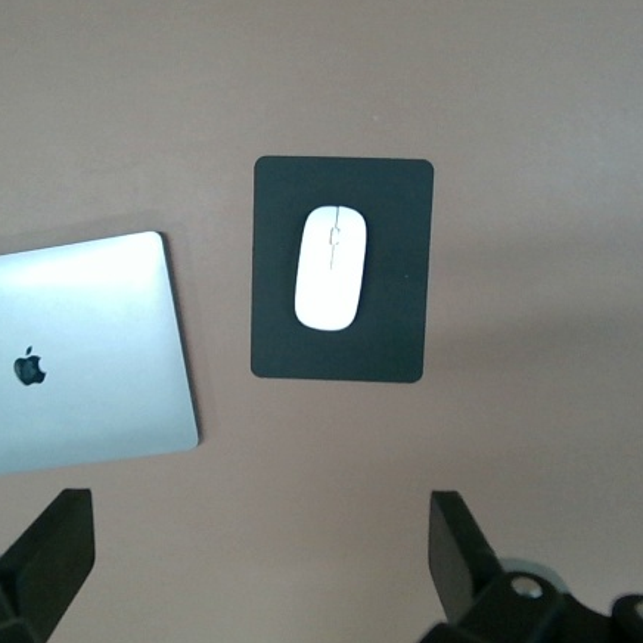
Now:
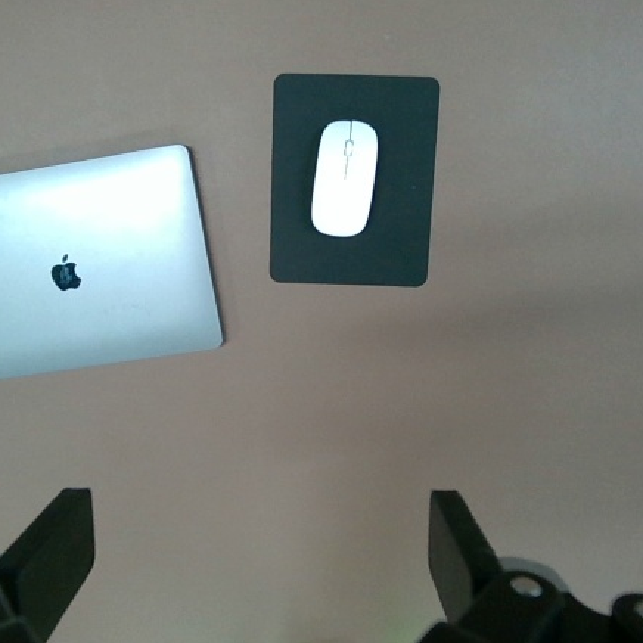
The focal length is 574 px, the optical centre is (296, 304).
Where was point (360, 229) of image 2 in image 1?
[348, 322]
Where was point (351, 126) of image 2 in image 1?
[338, 212]
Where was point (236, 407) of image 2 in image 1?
[214, 513]
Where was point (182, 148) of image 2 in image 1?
[155, 234]
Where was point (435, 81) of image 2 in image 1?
[429, 164]
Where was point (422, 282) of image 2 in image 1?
[417, 378]
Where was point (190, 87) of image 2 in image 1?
[165, 171]
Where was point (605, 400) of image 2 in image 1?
[623, 508]
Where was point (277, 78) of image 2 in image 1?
[259, 161]
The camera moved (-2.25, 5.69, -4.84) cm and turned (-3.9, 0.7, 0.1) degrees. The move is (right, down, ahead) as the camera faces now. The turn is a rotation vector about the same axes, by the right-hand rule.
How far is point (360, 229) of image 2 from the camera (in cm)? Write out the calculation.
In image 1: (348, 322)
Lens distortion: small
Corrected for the turn = (348, 322) rotated by (3.9, -0.7, -0.1) degrees = (341, 283)
Shift in y = 283 − 229 = 54 px
Pixels from centre = 283 − 304 = -21 px
Depth = (focal length × move down − pixels from centre × move ahead) / shift = (574 × 5.69 − (-21) × (-4.84)) / 54 = (3266.06 − 101.64) / 54 = 3164.42 / 54 = 58.6 cm
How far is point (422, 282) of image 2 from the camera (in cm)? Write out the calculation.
In image 1: (417, 378)
Lens distortion: small
Corrected for the turn = (417, 378) rotated by (3.9, -0.7, -0.1) degrees = (409, 338)
Shift in y = 338 − 282 = 56 px
Pixels from centre = 338 − 304 = 34 px
Depth = (focal length × move down − pixels from centre × move ahead) / shift = (574 × 5.69 − 34 × (-4.84)) / 56 = (3266.06 − (-164.56)) / 56 = 3430.62 / 56 = 61.3 cm
